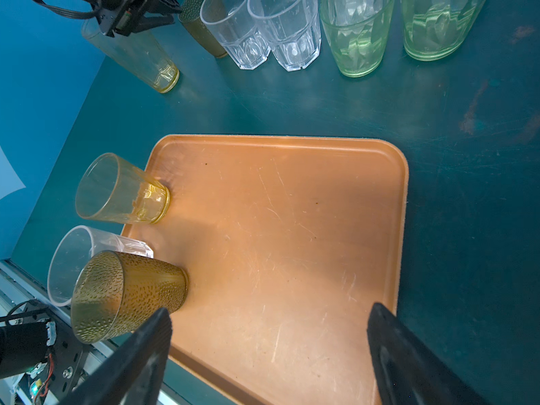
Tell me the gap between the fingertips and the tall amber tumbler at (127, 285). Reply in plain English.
Straight-line range from the fingertips to the tall amber tumbler at (127, 285): 17.4cm.

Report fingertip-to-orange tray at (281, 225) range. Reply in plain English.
Straight-line range from the fingertips to the orange tray at (281, 225): 17.6cm.

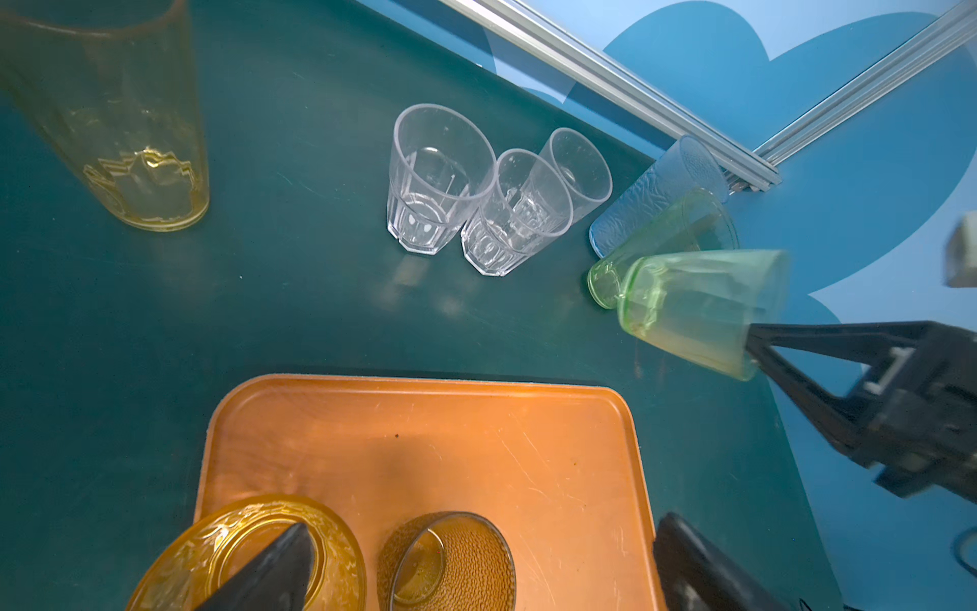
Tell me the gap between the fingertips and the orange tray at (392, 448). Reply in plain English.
Straight-line range from the fingertips to the orange tray at (392, 448): 17.9cm.

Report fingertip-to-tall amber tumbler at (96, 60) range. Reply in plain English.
Straight-line range from the fingertips to the tall amber tumbler at (96, 60): 21.6cm.

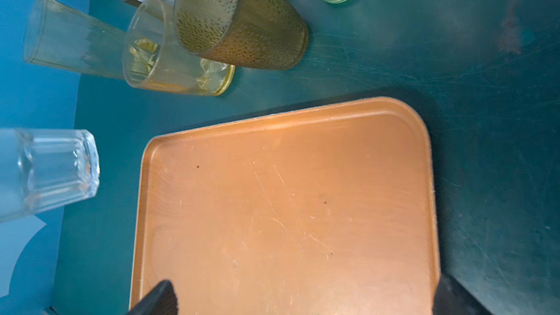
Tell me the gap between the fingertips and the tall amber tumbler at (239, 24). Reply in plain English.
Straight-line range from the fingertips to the tall amber tumbler at (239, 24): 15.9cm.

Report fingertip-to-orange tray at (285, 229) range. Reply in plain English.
Straight-line range from the fingertips to the orange tray at (285, 229): 16.5cm.

